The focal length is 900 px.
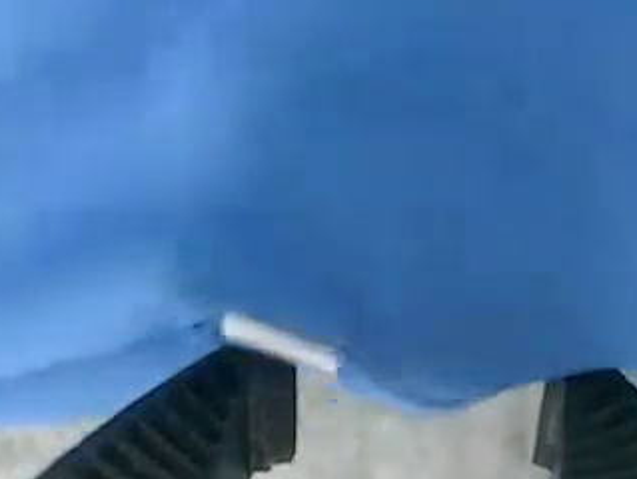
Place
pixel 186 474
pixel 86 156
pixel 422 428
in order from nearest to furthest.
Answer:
pixel 186 474
pixel 86 156
pixel 422 428

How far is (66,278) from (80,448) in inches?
1.21

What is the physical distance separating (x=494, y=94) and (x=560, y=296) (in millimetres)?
31

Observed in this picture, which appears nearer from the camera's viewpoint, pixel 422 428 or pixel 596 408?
pixel 596 408

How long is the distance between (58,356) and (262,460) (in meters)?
0.033

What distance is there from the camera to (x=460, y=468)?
0.150 meters

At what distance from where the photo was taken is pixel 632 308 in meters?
0.127

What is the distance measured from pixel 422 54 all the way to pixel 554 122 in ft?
0.065

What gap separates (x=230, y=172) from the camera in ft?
0.405

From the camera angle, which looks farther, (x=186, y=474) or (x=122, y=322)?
(x=122, y=322)

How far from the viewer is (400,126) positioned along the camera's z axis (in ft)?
0.393

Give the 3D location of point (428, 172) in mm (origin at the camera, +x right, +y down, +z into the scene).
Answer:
(15, -9, 122)

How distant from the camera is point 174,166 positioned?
123 millimetres

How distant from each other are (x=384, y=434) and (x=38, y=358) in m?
0.055

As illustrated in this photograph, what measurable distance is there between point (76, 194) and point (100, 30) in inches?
0.91

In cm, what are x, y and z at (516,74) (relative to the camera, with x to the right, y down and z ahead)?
(2.6, -2.1, 11.5)

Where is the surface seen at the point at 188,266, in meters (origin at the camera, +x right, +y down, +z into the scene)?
(-0.018, 0.004, 0.127)

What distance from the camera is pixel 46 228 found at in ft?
0.416

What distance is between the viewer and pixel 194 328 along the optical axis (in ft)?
0.429

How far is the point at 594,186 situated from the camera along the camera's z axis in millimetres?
121

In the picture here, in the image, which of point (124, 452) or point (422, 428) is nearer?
point (124, 452)

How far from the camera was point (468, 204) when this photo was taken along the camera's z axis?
12.3 cm

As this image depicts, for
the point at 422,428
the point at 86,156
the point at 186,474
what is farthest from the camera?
the point at 422,428
